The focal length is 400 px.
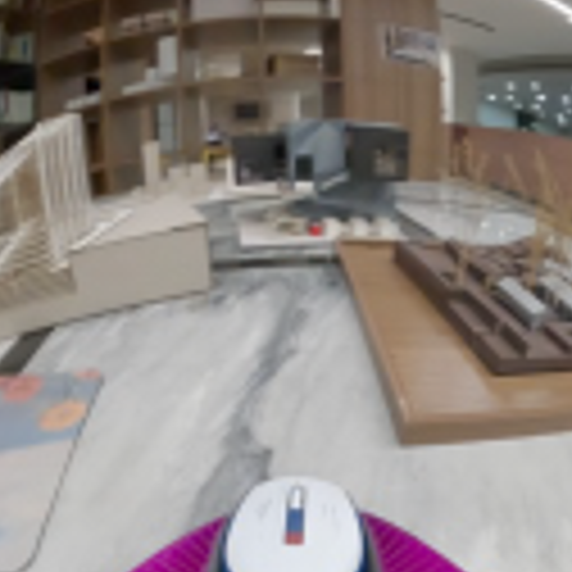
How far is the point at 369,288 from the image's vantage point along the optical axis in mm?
459

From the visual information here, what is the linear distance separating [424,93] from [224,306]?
2.673 m

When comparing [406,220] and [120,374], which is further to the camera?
[406,220]

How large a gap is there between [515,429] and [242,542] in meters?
0.214

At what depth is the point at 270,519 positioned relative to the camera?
123 millimetres

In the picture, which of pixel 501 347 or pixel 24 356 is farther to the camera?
pixel 24 356

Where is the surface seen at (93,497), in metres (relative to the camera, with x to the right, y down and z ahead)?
(-0.119, 0.122, 0.196)

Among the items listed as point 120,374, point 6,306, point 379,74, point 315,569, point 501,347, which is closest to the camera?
point 315,569

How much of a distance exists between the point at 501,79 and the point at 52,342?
25.748ft

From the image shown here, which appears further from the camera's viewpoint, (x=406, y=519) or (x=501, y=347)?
(x=501, y=347)

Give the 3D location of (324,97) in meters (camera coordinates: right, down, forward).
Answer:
(0.322, -1.636, 3.114)

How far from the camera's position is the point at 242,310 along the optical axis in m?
0.433

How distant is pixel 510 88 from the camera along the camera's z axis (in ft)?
18.338

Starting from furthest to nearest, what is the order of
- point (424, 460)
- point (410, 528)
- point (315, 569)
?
point (424, 460)
point (410, 528)
point (315, 569)

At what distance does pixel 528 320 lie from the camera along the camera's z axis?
0.327 meters

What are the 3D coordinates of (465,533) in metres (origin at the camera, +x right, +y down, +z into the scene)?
(0.100, 0.128, 0.168)

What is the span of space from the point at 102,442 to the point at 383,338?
0.825 ft

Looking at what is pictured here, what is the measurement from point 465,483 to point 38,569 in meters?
0.258

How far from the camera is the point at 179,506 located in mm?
194

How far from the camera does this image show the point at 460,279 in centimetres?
40.2

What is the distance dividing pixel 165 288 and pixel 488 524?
0.409m

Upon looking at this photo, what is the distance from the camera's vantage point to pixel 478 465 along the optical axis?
0.214 meters

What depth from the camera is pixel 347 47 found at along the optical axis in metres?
2.331
